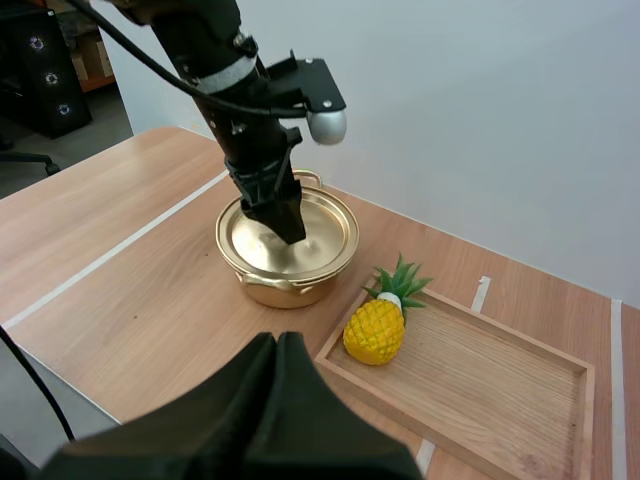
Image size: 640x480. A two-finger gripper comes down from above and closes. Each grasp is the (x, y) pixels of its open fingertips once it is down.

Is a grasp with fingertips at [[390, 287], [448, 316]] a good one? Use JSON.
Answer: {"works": false, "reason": "finger_hits_object"}

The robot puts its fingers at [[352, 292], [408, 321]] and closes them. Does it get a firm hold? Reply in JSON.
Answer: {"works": true}

